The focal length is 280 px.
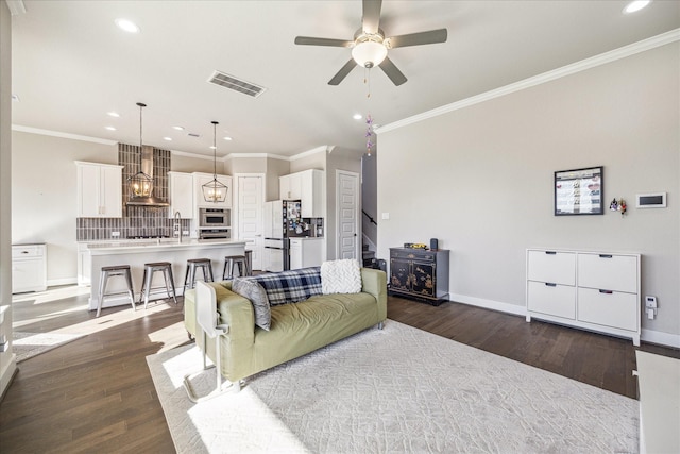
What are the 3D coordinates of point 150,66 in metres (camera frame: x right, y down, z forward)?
(-2.17, -1.84, 3.18)

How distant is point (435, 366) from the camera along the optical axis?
7.96 feet

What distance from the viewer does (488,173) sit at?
3.98 metres

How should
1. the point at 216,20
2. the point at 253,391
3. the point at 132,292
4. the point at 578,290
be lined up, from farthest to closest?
the point at 132,292 > the point at 578,290 > the point at 216,20 > the point at 253,391

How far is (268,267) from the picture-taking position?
6996mm

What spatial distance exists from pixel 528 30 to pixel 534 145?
1437 millimetres

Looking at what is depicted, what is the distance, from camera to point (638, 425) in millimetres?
1709

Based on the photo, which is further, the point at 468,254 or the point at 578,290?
the point at 468,254

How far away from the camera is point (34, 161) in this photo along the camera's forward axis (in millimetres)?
5309

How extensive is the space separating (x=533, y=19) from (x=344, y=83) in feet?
6.64

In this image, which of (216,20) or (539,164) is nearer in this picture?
(216,20)

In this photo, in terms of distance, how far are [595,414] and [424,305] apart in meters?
2.39

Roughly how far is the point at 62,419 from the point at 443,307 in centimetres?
403

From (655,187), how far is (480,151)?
182 cm

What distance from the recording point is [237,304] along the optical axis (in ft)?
6.72

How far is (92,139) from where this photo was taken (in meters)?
5.88

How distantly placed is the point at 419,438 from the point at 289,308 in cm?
144

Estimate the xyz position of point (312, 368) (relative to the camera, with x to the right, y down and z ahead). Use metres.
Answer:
(-0.23, 1.22, 2.39)

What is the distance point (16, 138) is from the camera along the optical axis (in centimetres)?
517

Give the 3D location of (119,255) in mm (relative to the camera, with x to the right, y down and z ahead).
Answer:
(-3225, 420, 4055)

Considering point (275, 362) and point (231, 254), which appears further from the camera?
point (231, 254)

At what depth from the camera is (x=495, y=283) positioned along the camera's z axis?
392 centimetres

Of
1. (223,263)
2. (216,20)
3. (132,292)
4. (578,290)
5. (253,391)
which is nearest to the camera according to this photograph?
(253,391)
